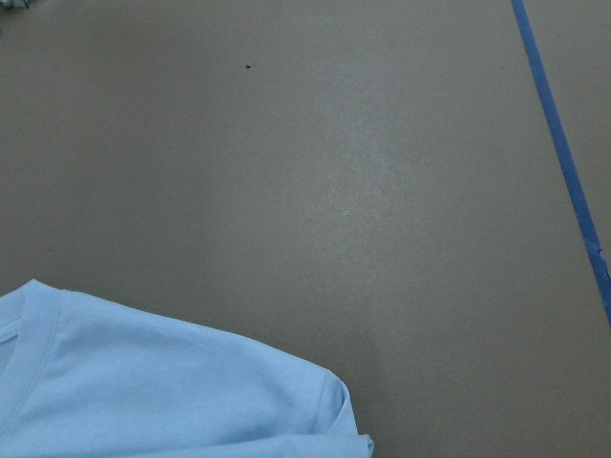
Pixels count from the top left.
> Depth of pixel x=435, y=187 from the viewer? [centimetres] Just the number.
28.6
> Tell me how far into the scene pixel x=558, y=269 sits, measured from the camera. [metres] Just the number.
0.267
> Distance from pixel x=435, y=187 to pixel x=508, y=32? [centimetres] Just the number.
15.8
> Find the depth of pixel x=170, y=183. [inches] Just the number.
10.9
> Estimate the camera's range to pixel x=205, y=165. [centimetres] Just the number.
28.2
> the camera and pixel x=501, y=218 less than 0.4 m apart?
yes
